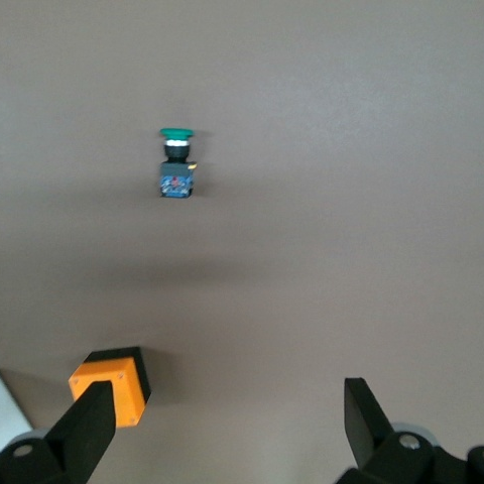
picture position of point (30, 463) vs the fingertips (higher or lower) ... lower
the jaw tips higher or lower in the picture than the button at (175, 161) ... lower
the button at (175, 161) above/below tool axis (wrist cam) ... up 12.0 centimetres
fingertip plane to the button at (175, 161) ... 30.5 centimetres
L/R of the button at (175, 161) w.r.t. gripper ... left
